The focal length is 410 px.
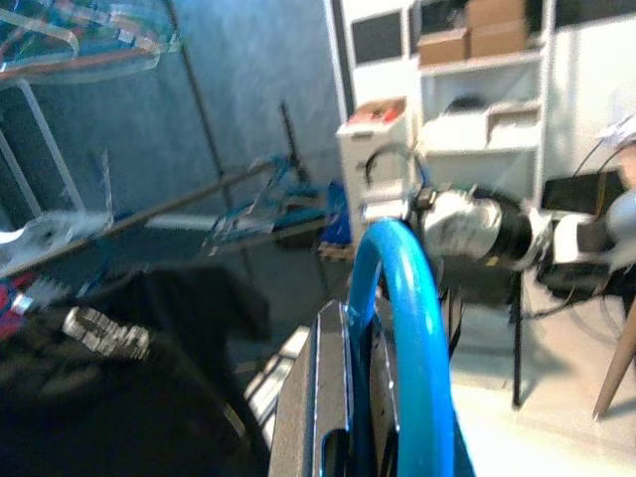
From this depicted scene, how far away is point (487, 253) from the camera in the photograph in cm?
45.2

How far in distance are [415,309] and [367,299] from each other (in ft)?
0.062

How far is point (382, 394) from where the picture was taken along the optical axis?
0.071 meters

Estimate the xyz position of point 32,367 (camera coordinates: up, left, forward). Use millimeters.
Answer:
(-163, 363, 505)

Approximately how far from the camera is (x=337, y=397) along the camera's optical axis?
73 mm

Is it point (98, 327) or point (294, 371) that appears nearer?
point (294, 371)

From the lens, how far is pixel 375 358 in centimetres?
7.9

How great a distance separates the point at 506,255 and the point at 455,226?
7.5 centimetres

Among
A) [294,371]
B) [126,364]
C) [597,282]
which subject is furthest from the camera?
[126,364]

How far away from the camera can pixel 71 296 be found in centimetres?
59.3

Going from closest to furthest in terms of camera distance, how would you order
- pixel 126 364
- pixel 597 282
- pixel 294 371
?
1. pixel 294 371
2. pixel 597 282
3. pixel 126 364

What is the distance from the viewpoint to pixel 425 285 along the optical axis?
0.220ft

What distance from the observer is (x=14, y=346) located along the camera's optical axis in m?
0.506

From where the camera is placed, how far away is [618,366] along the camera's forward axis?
1235mm

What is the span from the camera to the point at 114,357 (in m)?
0.545

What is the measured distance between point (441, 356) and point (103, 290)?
65.9 centimetres

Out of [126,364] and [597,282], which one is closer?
[597,282]

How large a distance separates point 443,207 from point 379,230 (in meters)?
0.366

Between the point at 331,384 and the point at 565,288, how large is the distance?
1.482 ft

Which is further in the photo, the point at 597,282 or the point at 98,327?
the point at 98,327

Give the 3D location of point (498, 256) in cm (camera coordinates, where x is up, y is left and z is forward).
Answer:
(-2.2, -19.9, 45.4)

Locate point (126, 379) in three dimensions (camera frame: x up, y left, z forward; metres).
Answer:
(-0.198, 0.272, 0.560)

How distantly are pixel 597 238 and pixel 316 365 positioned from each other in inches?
16.57
